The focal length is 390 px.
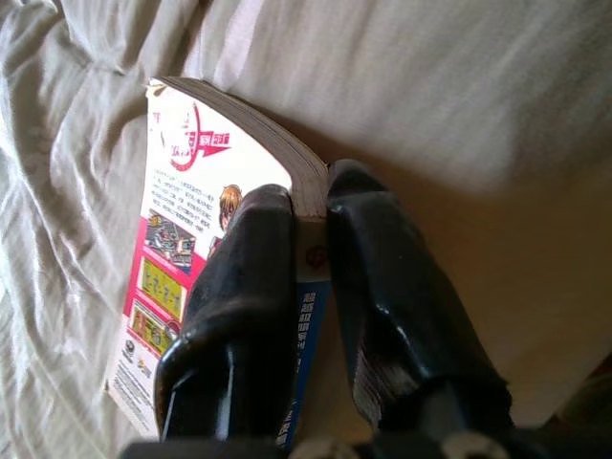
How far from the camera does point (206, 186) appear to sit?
15.3cm

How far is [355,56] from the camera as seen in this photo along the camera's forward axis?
121 mm

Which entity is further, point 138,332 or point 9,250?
point 9,250

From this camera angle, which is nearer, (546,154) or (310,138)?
(546,154)

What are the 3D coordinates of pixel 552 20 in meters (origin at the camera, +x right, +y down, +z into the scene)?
(0.059, -0.048, 0.089)

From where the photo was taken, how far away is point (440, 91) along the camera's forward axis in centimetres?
10.6

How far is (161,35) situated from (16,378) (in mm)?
367

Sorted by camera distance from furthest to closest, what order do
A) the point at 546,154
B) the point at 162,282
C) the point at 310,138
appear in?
1. the point at 162,282
2. the point at 310,138
3. the point at 546,154

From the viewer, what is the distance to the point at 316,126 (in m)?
0.13

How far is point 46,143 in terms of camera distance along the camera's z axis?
1.026ft

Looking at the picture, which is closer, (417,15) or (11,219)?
(417,15)

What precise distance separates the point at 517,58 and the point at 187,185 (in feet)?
0.42

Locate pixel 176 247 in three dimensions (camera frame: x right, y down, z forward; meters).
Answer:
(-0.058, 0.010, 0.174)

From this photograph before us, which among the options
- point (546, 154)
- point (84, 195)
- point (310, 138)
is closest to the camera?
point (546, 154)

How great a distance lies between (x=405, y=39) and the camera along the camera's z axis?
0.11 m

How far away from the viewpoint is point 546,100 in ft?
0.30

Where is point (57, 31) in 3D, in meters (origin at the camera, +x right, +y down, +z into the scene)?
(-0.197, -0.157, 0.306)

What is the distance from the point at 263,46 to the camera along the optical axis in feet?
0.48

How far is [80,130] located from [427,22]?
263 millimetres

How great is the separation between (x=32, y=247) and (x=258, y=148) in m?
0.31

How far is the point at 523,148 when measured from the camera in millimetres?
96

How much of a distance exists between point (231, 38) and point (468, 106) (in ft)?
0.35

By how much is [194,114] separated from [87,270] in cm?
17.4
